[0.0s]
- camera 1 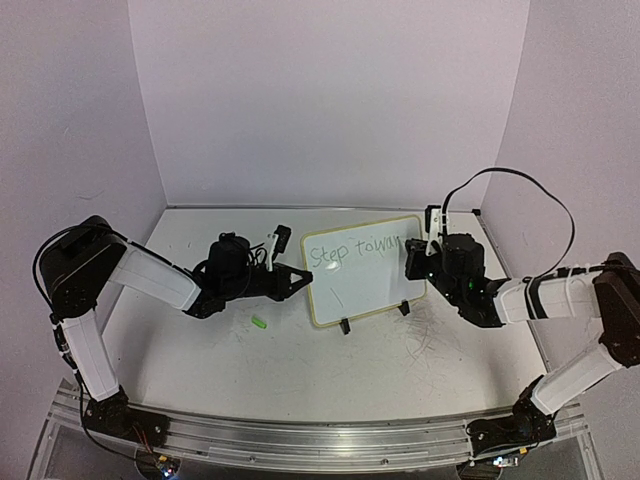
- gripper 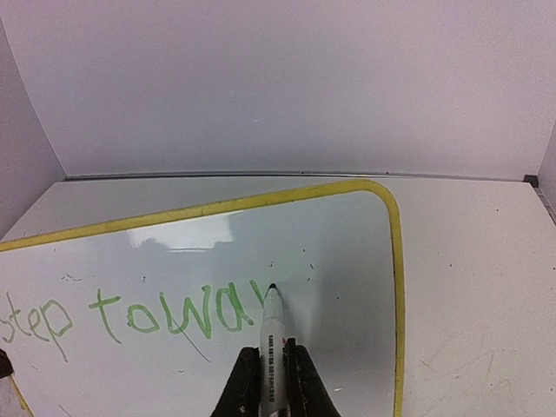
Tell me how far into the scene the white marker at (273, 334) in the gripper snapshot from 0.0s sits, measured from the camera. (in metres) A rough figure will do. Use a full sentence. The white marker at (273, 334) in the gripper snapshot from 0.0s is at a depth of 0.10 m.
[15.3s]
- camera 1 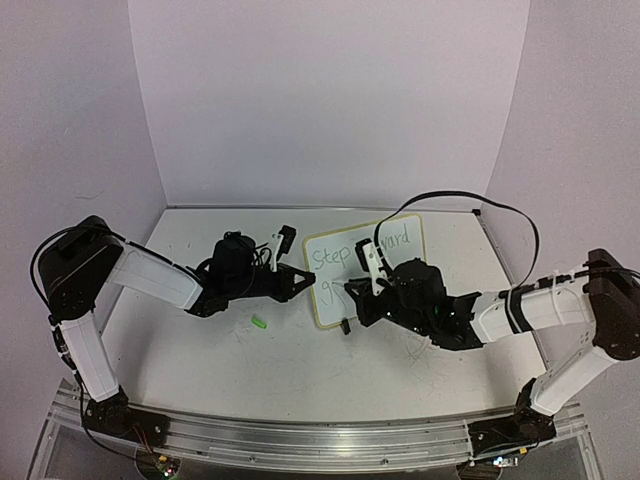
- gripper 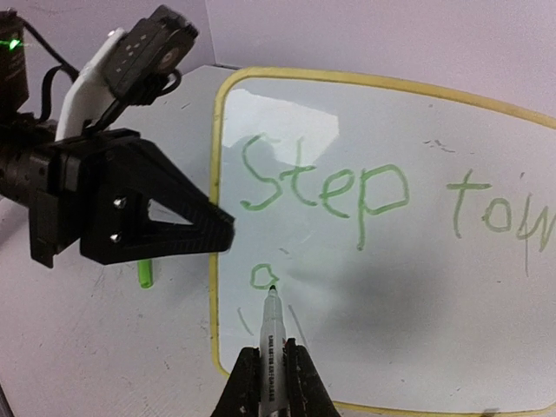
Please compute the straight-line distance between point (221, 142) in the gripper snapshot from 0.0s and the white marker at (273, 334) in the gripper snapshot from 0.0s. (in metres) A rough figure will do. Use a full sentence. Point (221, 142) in the gripper snapshot from 0.0s and the white marker at (273, 334) in the gripper snapshot from 0.0s sit about 0.50 m from each other.
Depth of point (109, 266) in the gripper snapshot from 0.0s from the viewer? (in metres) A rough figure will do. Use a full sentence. The range from the camera to point (109, 266) in the gripper snapshot from 0.0s is 0.14 m.
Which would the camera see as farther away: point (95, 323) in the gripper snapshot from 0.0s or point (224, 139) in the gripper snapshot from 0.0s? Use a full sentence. Of point (95, 323) in the gripper snapshot from 0.0s and point (224, 139) in the gripper snapshot from 0.0s, the more remote from the camera is point (224, 139) in the gripper snapshot from 0.0s.
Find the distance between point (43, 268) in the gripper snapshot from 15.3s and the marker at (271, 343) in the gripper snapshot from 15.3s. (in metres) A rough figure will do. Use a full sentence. From point (43, 268) in the gripper snapshot from 15.3s to the marker at (271, 343) in the gripper snapshot from 15.3s it is 0.37 m.
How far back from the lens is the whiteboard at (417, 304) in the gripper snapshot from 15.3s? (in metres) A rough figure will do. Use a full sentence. The camera is separated from the whiteboard at (417, 304) in the gripper snapshot from 15.3s by 0.14 m.
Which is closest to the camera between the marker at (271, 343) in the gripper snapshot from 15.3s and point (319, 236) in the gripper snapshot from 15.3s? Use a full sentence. The marker at (271, 343) in the gripper snapshot from 15.3s and point (319, 236) in the gripper snapshot from 15.3s differ in depth, and the closer of them is the marker at (271, 343) in the gripper snapshot from 15.3s.
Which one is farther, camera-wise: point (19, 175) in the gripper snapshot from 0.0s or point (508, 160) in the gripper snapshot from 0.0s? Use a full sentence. Looking at point (19, 175) in the gripper snapshot from 0.0s and point (508, 160) in the gripper snapshot from 0.0s, the one further back is point (19, 175) in the gripper snapshot from 0.0s.
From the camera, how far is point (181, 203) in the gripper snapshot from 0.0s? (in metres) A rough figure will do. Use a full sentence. In camera coordinates, point (181, 203) in the gripper snapshot from 0.0s has a depth of 0.50 m.
